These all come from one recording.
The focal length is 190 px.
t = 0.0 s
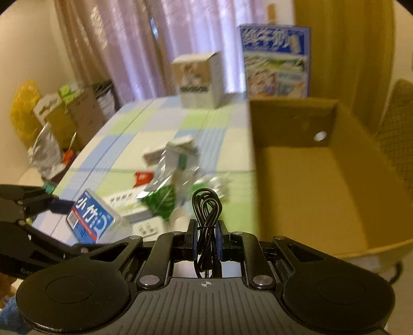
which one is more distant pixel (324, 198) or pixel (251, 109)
Pixel (251, 109).
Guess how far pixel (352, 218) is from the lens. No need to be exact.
Approximately 268 mm.
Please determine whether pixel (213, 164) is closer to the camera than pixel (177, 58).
Yes.
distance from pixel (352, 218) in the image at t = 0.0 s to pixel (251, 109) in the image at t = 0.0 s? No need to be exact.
Approximately 294 mm.
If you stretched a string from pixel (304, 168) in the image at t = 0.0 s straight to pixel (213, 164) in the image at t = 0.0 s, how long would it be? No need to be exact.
Approximately 199 mm.
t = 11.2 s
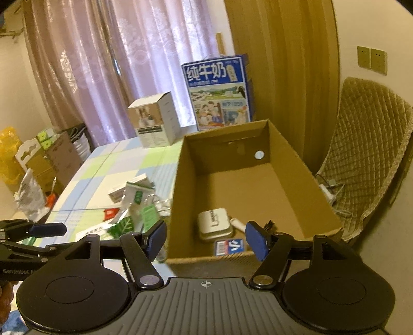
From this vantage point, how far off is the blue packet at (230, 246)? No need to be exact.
Approximately 301 mm.
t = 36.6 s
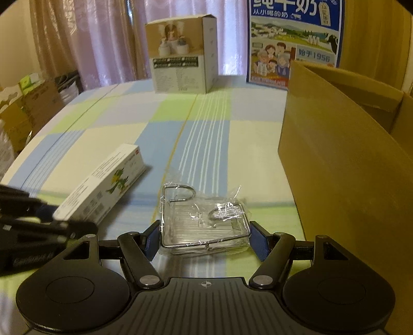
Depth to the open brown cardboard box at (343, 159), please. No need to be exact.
Approximately 97 mm.
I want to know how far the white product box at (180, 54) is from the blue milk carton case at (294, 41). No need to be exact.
Approximately 256 mm.
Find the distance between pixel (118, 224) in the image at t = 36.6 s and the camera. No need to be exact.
Approximately 176 mm.
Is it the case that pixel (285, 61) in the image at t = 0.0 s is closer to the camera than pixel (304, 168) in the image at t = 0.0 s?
No.
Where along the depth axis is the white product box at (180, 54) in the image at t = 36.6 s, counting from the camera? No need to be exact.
Approximately 337 mm.
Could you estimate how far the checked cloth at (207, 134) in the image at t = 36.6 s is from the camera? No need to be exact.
Approximately 279 mm.
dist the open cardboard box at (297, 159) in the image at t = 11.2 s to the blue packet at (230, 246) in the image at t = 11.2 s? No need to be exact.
Approximately 182 mm.
